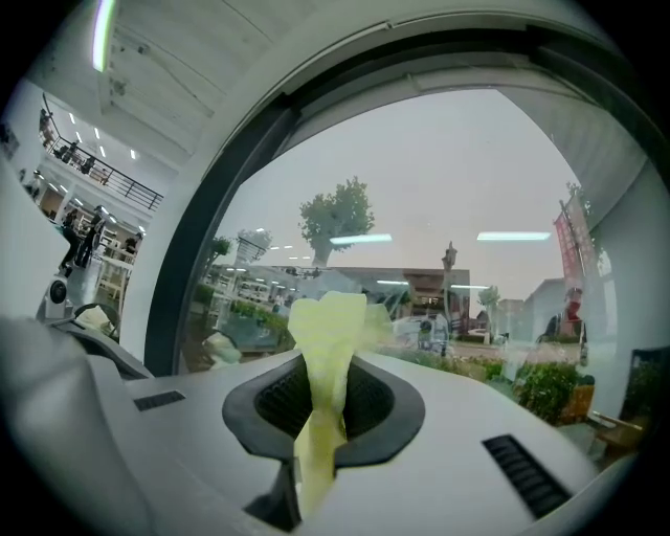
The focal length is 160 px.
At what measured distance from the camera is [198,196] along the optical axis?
0.519 metres

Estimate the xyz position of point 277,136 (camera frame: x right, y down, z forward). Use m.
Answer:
(-0.354, -0.844, 0.813)

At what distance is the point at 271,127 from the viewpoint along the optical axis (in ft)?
2.518

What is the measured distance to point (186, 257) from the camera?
50.1 cm

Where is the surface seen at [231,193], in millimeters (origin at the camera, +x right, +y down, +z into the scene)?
(-488, -360, 644)

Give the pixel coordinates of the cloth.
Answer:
(327, 336)

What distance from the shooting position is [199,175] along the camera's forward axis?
115.6 centimetres

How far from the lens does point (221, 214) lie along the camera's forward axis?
613 millimetres

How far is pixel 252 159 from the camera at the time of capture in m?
0.705

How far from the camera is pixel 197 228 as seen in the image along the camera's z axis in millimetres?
530

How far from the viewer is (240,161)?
0.654 meters
